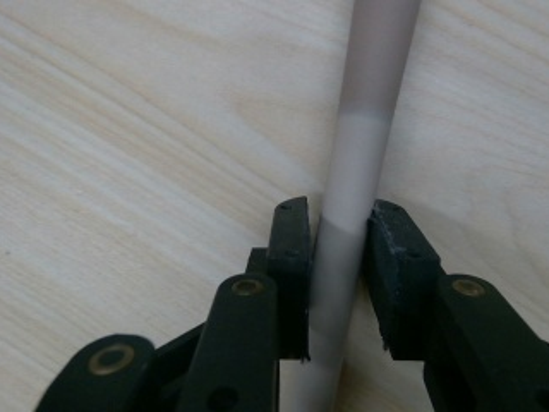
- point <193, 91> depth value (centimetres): 12.2
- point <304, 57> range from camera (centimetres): 11.8
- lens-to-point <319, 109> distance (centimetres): 11.7
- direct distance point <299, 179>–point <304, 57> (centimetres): 3.9
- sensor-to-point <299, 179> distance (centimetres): 11.6
